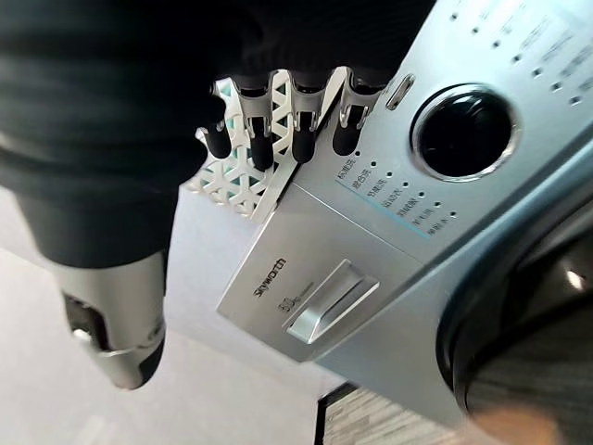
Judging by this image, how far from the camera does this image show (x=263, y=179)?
0.204 meters

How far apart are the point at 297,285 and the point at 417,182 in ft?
0.414

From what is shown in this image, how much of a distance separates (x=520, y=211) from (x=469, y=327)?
98 millimetres

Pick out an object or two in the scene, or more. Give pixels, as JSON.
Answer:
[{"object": "washer", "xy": [372, 306]}, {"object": "drawer", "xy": [315, 278]}, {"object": "dial", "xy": [463, 133]}]

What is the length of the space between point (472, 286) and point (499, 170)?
0.278 feet

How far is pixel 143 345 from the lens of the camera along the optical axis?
8.0 centimetres

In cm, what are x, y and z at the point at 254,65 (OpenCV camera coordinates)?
(-0.6, -3.8, 6.4)

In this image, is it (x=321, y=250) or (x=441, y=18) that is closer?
(x=441, y=18)

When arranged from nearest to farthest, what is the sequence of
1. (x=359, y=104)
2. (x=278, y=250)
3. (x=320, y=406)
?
1. (x=359, y=104)
2. (x=278, y=250)
3. (x=320, y=406)

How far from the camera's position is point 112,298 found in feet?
0.217

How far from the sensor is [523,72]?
14.3 cm

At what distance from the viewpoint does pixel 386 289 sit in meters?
0.232

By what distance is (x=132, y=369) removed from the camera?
0.084 metres

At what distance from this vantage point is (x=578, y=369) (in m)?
0.187

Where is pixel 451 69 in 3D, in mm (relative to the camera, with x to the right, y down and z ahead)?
(87, -86, 151)

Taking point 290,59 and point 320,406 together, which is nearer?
point 290,59

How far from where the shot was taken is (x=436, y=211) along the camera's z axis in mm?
193

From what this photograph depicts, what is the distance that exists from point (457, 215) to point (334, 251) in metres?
0.086
